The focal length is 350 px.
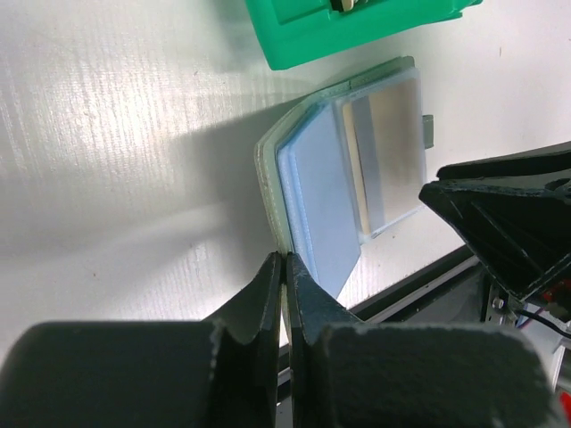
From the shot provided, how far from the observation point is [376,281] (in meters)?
0.260

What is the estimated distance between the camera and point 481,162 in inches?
8.23

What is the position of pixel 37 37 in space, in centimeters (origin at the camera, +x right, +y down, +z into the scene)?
(-7.8, -6.0, 11.3)

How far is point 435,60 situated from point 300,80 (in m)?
0.120

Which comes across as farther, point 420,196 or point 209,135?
point 420,196

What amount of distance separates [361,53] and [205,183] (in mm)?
115

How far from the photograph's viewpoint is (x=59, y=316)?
140mm

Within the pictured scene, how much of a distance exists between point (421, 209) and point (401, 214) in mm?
46

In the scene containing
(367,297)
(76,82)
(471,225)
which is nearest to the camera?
(76,82)

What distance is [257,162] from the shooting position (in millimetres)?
142

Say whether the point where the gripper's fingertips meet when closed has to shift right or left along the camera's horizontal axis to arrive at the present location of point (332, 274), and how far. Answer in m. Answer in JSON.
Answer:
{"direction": "right", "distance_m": 0.029}

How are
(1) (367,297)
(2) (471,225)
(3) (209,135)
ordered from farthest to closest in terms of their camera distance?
(1) (367,297) → (2) (471,225) → (3) (209,135)

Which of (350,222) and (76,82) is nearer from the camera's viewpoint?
(76,82)

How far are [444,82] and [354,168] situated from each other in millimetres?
112

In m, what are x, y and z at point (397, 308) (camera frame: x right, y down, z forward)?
(0.099, 0.073, 0.289)

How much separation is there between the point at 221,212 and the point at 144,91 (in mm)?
62

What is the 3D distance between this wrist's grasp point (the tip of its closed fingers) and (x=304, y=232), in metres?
0.019

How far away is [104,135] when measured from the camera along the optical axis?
0.433 ft

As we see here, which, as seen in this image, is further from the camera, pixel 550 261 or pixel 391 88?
pixel 391 88

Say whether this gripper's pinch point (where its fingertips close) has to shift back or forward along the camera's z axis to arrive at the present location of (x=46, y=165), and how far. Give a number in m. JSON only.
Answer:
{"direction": "back", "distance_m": 0.026}

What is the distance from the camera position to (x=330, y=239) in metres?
0.179

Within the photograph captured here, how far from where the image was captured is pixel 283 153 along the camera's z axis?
0.139 metres

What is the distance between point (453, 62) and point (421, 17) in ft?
0.506

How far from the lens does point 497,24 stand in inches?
10.61

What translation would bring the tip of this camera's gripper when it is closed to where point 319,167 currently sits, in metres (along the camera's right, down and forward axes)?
(0.021, -0.043, 0.017)

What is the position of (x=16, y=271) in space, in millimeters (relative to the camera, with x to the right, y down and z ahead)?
(-95, 18, 127)

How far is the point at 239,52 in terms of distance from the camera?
0.504 ft
